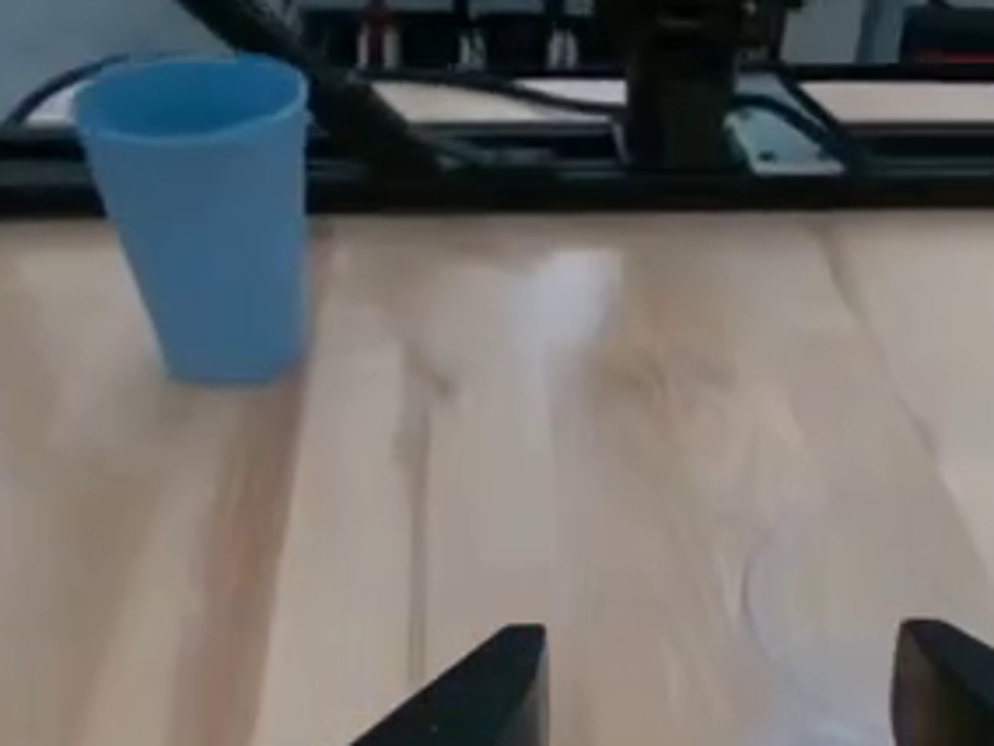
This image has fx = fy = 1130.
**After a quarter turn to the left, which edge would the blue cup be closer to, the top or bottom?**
bottom

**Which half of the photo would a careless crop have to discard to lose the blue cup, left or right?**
left

